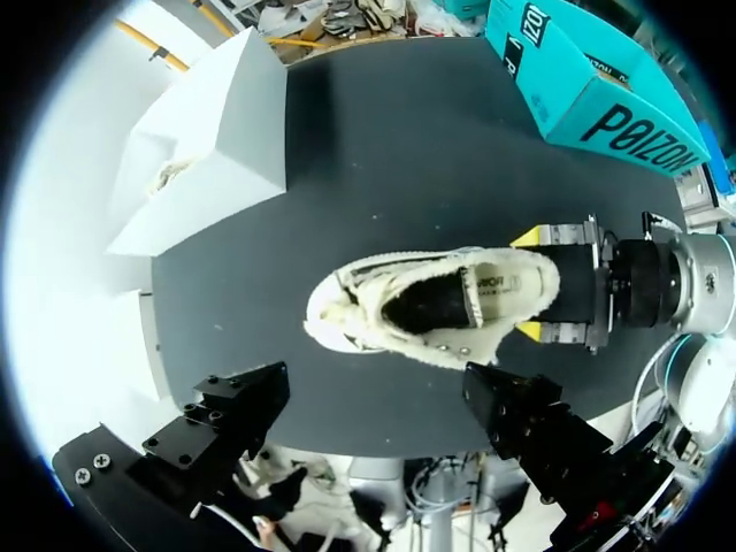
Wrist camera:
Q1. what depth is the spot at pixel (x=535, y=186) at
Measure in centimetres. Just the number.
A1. 24.1

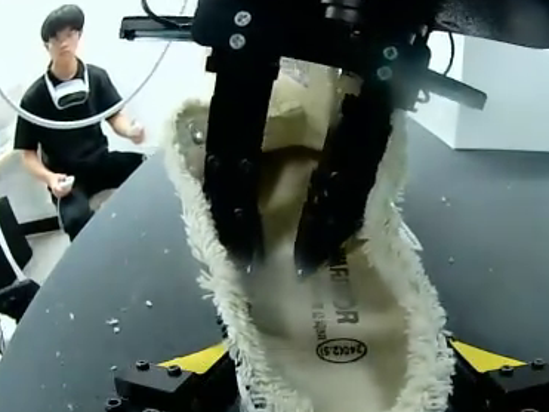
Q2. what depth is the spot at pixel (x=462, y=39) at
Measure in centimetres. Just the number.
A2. 25.0

